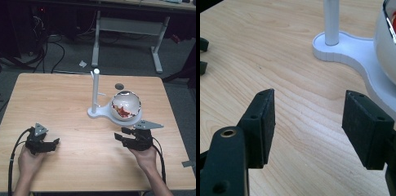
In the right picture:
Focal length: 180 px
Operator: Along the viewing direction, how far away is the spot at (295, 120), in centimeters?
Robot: About 20.3 cm from the camera.
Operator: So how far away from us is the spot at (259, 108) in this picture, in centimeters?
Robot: Depth: 8.3 cm.
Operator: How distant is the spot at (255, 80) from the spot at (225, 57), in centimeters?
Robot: They're about 9.7 cm apart.
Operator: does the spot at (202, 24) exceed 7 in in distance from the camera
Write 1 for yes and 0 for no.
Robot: 1
